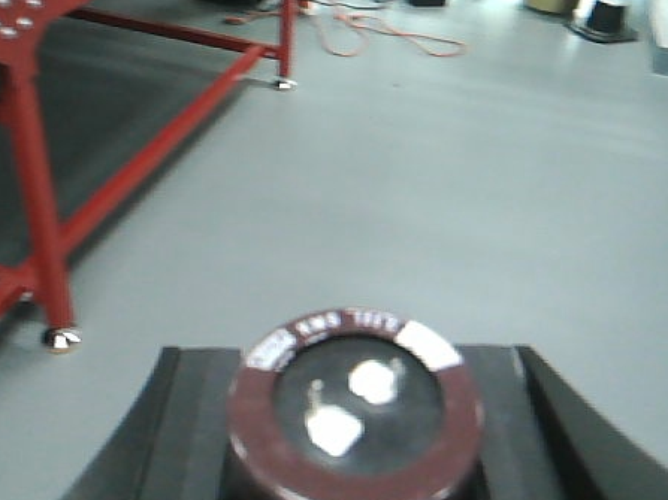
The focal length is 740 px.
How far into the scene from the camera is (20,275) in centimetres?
153.9

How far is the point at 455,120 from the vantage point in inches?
96.12

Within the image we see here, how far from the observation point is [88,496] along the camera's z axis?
94 millimetres

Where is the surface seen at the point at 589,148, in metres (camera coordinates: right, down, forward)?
(0.814, -0.325, 2.344)

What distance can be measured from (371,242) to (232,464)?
181.1cm

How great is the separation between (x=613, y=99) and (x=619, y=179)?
0.556 m

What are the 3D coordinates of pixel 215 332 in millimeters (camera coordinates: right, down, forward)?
(-257, 178, 1633)

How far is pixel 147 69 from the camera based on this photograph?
2.609 meters

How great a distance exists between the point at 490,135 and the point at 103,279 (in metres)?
1.297

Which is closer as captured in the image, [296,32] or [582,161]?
[582,161]

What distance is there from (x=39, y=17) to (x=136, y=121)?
4.246 feet

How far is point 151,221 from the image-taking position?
192.5 centimetres

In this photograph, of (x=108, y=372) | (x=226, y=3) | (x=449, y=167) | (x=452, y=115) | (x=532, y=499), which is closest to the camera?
(x=532, y=499)

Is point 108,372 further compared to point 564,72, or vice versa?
point 564,72

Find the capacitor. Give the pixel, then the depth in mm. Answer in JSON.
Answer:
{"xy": [354, 441], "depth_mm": 97}

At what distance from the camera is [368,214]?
200.0 centimetres

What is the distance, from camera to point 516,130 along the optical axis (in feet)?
7.911

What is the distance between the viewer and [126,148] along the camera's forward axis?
2187 mm
